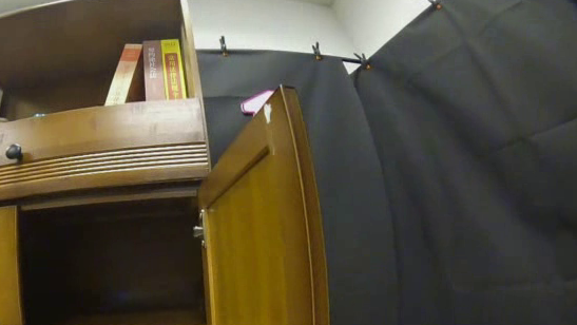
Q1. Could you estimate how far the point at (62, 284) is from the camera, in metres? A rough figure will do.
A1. Estimated at 0.62 m.

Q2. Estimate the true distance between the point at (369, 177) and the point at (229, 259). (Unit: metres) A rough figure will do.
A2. It comes to 0.86 m.

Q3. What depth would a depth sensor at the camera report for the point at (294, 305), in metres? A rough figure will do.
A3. Roughly 0.17 m from the viewpoint.

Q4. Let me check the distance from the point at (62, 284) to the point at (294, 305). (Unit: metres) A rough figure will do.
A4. approx 0.73 m

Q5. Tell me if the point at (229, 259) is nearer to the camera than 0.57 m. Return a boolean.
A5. true

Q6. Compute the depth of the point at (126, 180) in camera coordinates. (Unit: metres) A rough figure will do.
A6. 0.43 m.

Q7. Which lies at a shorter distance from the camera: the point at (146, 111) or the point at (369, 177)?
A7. That would be the point at (146, 111).

